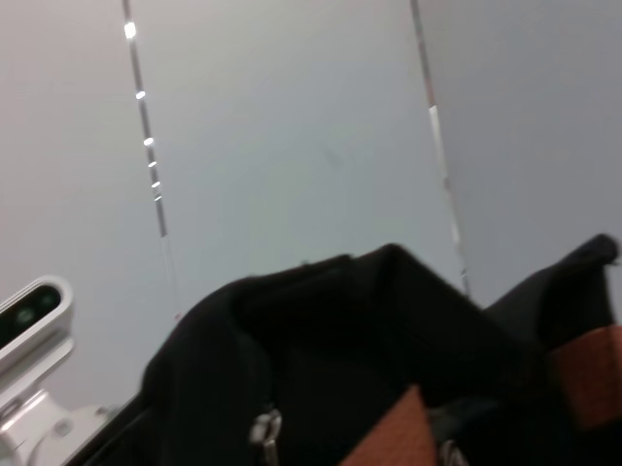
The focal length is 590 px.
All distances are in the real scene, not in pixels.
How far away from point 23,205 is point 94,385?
0.235 m

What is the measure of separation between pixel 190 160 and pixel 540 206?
45.1 cm

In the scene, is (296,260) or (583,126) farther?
(296,260)

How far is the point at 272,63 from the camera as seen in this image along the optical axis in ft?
2.729

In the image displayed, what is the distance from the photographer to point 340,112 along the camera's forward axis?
0.852 metres

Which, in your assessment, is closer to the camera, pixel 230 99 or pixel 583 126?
pixel 583 126

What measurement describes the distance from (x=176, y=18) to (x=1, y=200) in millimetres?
325

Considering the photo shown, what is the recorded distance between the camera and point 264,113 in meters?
0.822

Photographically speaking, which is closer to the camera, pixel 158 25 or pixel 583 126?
pixel 583 126

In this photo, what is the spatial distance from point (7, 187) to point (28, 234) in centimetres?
6.1

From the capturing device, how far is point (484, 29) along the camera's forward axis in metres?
0.775

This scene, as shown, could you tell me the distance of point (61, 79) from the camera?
2.448 feet

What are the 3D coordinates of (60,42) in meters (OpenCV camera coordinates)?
(-0.324, -0.243, 0.750)

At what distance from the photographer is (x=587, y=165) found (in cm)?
65.4

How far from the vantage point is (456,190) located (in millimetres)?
880

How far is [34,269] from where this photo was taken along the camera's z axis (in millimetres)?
713

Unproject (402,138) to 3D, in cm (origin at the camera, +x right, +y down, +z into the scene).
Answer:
(12.7, -14.3, 87.5)

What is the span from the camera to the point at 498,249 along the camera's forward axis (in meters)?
0.808

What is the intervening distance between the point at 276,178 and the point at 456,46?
31.4 centimetres

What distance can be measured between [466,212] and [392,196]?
0.111m

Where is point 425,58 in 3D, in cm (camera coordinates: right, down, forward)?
(16.4, -26.8, 90.0)
